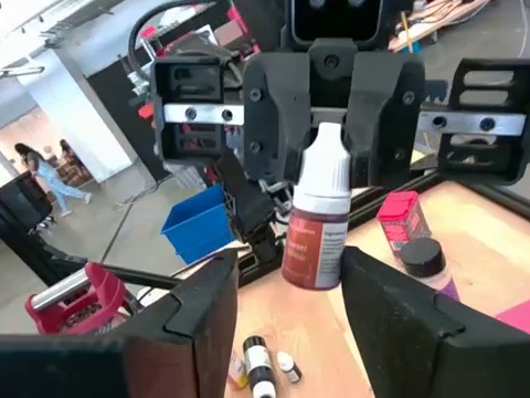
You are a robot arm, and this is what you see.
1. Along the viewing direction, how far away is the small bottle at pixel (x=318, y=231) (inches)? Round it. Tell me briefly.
Its depth is about 4 inches.
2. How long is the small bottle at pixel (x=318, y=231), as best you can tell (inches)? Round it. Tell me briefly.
I make the small bottle at pixel (x=318, y=231) about 2 inches.
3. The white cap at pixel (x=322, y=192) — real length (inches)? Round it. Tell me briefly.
around 1 inch
